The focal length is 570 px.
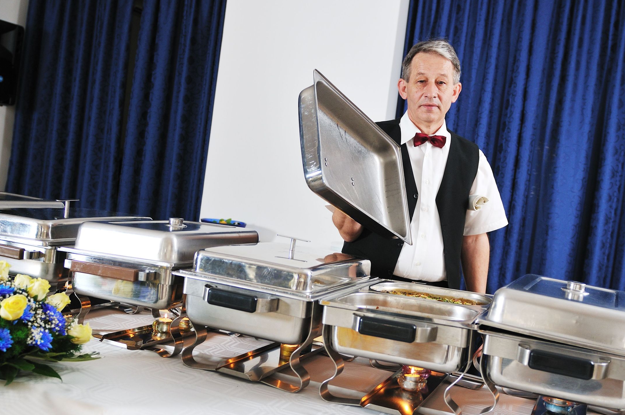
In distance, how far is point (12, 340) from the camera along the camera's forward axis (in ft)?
3.62

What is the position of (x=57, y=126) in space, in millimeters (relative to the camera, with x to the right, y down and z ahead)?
(-1937, -617, 4290)

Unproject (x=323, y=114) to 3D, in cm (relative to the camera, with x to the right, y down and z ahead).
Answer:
(3, -23, 137)

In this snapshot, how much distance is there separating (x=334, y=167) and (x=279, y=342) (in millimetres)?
422

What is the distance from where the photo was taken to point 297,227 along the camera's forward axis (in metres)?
3.17

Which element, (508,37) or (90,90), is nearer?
(508,37)

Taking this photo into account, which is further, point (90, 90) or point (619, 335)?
point (90, 90)

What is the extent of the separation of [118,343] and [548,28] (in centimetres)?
266

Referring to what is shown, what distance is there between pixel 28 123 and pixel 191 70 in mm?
1554

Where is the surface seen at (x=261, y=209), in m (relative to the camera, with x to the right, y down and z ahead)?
(-0.29, 0.01, 3.26)

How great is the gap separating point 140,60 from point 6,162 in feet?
5.03

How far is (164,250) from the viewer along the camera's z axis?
1.34 meters

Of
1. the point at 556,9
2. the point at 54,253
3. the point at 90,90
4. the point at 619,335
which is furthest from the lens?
the point at 90,90

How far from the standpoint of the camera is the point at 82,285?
1.39 meters

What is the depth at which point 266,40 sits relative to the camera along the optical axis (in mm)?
3238

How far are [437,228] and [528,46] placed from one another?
1699mm

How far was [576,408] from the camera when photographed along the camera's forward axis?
1219 mm

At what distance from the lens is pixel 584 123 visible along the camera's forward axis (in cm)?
289

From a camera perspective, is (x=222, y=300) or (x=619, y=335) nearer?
(x=619, y=335)

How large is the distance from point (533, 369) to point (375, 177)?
2.44ft

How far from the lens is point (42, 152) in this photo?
4.42 metres

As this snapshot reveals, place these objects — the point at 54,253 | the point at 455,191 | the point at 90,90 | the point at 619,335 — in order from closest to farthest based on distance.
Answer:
the point at 619,335, the point at 54,253, the point at 455,191, the point at 90,90

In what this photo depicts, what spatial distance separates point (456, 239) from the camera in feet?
5.94
